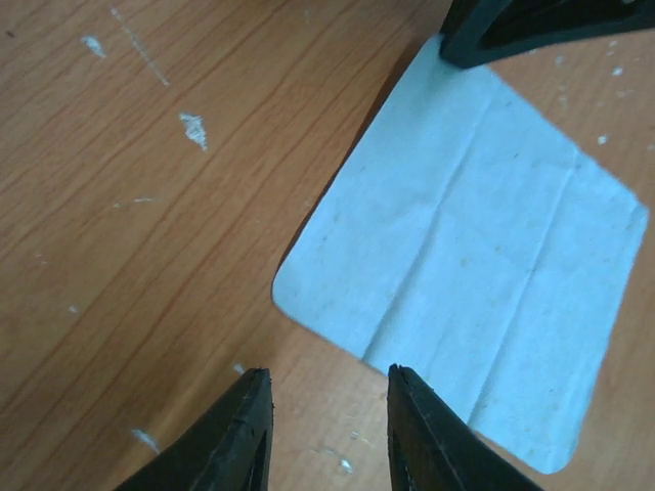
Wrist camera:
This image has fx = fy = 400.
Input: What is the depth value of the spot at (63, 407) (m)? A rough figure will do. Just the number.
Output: 0.11
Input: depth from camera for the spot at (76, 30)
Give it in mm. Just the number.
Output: 121
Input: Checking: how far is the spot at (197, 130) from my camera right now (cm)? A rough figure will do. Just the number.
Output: 13
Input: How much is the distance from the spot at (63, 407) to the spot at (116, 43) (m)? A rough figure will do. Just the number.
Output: 0.11
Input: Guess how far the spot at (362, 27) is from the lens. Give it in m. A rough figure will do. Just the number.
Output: 0.15
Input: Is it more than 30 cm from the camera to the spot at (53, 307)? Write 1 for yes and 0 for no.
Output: 0
